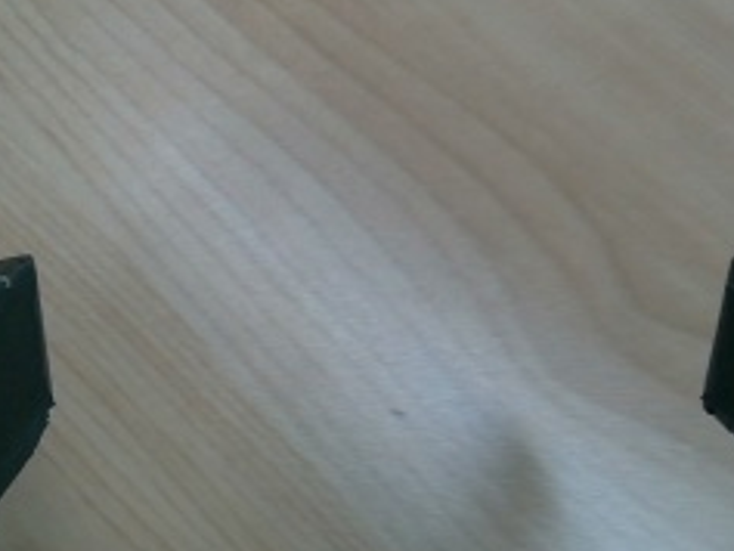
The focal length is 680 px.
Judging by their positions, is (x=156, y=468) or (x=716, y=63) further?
(x=716, y=63)

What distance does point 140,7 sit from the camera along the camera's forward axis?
16.9 centimetres

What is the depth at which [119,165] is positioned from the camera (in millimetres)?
150

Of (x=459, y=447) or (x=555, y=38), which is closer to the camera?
(x=459, y=447)

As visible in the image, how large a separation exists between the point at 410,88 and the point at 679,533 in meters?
0.11

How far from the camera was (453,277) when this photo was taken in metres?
0.15

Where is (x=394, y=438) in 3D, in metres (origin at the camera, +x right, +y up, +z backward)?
(0.005, -0.031, -0.133)

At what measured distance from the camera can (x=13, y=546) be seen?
11.8 cm

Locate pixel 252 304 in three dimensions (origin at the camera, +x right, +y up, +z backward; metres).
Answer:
(-0.024, -0.006, -0.140)

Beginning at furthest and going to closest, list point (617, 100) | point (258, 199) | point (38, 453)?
1. point (617, 100)
2. point (258, 199)
3. point (38, 453)

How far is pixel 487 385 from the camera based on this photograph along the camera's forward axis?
13.9 centimetres

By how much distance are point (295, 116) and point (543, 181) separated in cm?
6.0

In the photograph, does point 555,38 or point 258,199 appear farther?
point 555,38

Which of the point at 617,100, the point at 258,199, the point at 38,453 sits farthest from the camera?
the point at 617,100

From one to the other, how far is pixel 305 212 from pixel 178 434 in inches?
2.14

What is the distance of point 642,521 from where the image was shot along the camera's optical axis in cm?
13.2

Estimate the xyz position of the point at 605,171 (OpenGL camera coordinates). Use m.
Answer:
(0.056, 0.025, -0.162)

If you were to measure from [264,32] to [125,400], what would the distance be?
98 millimetres

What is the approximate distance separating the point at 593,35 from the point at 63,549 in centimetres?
17.1

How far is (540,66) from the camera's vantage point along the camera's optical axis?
17.3 centimetres

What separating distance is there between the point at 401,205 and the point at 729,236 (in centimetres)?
7.5

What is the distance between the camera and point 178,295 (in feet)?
0.46

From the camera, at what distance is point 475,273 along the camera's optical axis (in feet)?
0.49
